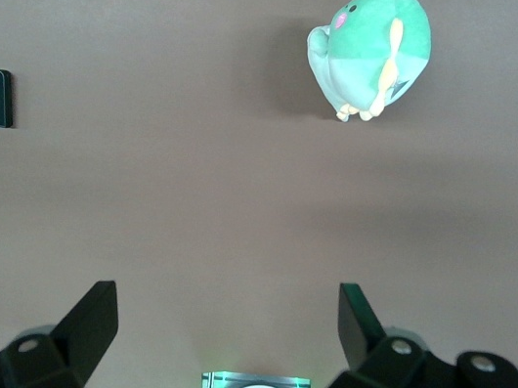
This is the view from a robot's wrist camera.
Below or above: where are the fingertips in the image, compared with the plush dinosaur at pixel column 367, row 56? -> below
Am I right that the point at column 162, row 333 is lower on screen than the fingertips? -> yes
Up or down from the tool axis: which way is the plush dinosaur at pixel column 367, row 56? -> up
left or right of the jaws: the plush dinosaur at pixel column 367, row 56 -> right
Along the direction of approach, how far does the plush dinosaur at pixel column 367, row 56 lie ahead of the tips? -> roughly 218 mm
